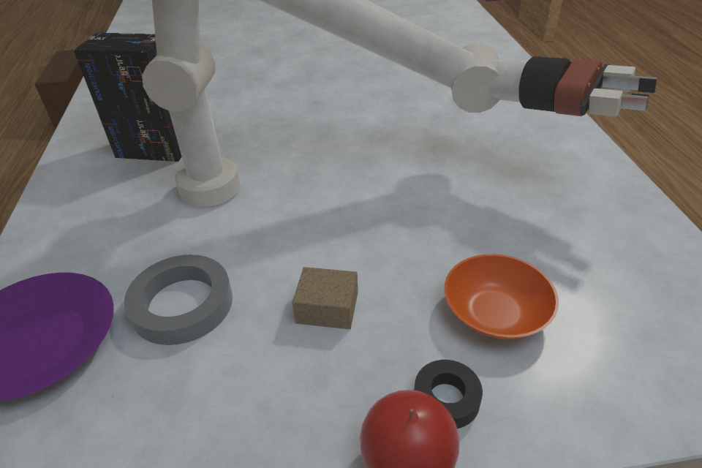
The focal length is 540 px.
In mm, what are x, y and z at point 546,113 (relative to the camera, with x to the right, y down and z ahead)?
(331, -204, 907)

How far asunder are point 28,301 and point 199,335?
212 mm

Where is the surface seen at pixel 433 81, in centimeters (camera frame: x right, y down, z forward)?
(15.5, -28.8, 101.0)

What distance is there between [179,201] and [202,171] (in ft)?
0.221

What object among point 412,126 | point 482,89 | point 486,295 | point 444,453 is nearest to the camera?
point 444,453

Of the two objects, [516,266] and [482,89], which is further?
[482,89]

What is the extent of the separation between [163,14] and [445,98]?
530mm

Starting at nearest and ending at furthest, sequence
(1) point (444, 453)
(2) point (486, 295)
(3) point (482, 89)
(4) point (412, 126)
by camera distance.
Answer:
1. (1) point (444, 453)
2. (2) point (486, 295)
3. (3) point (482, 89)
4. (4) point (412, 126)

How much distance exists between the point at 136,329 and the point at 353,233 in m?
0.282

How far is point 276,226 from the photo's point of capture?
71.0 centimetres

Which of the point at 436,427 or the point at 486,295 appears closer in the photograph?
the point at 436,427

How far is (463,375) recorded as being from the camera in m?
0.508

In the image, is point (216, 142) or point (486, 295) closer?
point (486, 295)

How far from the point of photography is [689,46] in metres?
2.684

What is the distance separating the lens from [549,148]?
2.718 ft

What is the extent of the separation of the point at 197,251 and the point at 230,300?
108mm

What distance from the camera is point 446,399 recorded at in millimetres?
511

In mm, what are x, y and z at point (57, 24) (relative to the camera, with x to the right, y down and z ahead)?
(-1761, -1256, 3210)

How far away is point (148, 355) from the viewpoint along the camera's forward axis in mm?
560

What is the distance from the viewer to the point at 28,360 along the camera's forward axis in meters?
0.555

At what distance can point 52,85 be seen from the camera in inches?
80.17

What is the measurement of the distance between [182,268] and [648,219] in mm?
590

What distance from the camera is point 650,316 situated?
0.578 m
